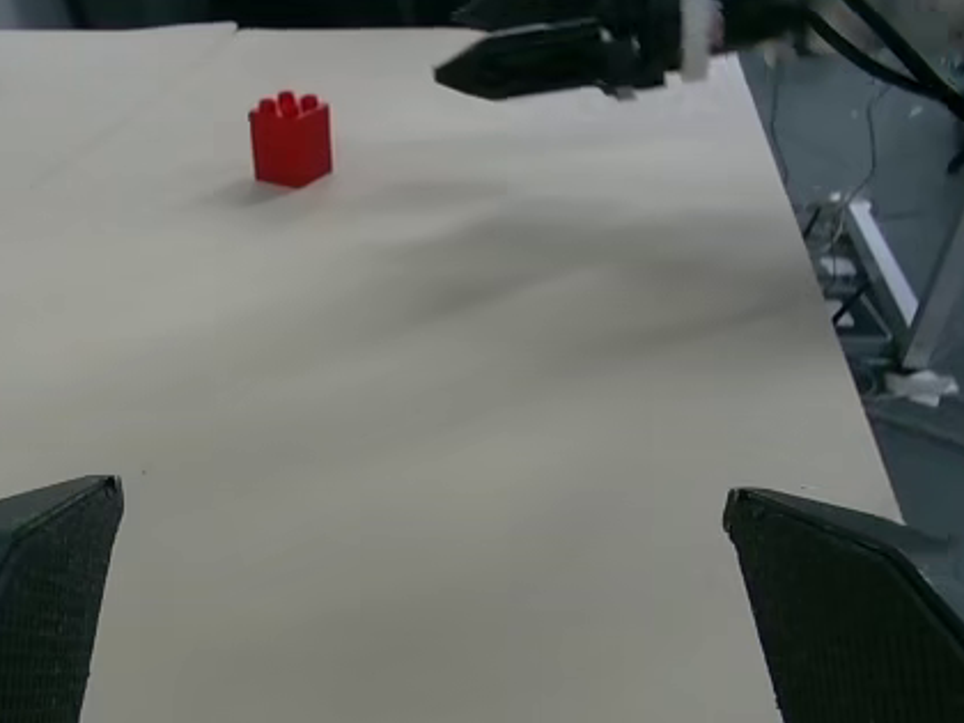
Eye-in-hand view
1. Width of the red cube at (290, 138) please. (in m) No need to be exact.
Approx. 0.04 m
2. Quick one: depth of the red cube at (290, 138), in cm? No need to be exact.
Approx. 47 cm
